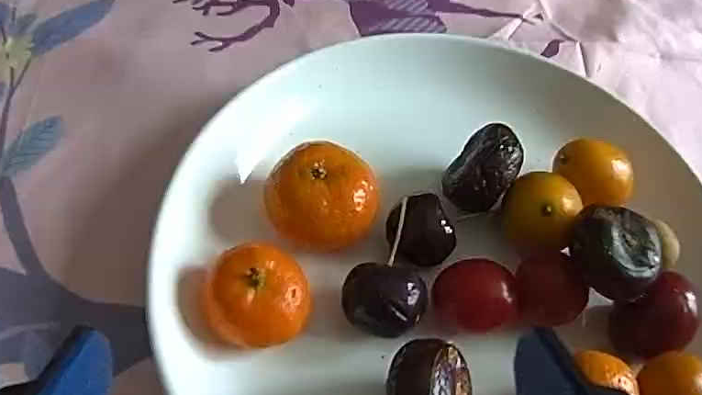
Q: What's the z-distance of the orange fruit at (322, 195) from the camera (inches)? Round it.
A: Somewhere near 8 in.
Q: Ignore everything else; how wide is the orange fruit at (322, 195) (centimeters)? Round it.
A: I'd put it at 4 cm.
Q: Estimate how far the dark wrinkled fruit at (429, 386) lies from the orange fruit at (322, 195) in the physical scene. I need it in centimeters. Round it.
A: Approximately 8 cm.
